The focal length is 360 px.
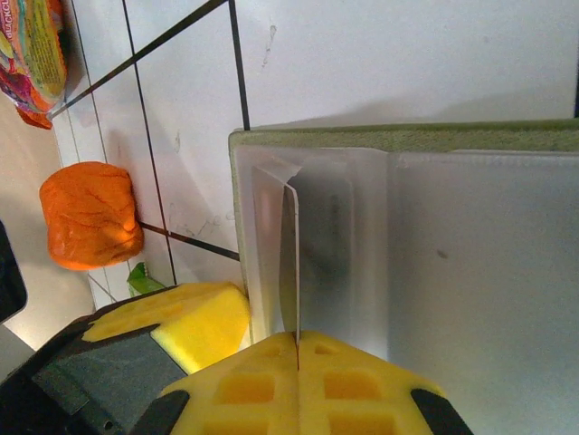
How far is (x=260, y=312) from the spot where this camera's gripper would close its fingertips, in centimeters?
5.7

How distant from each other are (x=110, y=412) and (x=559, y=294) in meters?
0.14

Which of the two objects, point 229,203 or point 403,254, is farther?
point 229,203

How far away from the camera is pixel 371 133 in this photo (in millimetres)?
91

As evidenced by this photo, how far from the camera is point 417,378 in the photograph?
0.07 metres

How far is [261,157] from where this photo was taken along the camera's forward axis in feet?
0.41

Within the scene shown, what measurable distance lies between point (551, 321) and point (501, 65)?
5.1cm

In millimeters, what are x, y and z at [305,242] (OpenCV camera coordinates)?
(5, 7, 118)

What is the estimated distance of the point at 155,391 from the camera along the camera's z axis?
12.8 centimetres

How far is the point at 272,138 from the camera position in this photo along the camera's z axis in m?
0.12

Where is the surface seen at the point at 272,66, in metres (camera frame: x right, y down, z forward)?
(-0.005, -0.050, 0.115)

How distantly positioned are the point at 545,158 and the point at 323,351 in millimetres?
59

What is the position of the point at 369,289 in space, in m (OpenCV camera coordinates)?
(0.023, 0.020, 0.103)

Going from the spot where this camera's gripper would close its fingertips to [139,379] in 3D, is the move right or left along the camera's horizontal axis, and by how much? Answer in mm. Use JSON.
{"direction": "left", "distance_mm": 55}

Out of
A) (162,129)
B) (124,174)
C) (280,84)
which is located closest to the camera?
(280,84)

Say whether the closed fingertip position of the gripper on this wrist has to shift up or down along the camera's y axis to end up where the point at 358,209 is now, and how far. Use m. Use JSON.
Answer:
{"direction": "up", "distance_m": 0.038}

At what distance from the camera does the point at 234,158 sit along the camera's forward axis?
5.55 inches

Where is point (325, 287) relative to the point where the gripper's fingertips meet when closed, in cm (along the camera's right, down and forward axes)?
(1.0, -1.3, 2.3)

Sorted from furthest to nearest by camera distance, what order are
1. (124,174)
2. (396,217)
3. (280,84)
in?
(124,174) > (280,84) > (396,217)

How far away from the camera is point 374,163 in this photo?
93mm

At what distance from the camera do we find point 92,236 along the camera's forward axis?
0.746 ft

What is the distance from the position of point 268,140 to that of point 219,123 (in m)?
0.03

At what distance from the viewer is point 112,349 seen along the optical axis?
0.12 meters

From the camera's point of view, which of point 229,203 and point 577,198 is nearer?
point 577,198

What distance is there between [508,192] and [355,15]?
0.06 metres

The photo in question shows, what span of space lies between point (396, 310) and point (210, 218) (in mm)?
103

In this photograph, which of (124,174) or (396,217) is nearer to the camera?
(396,217)
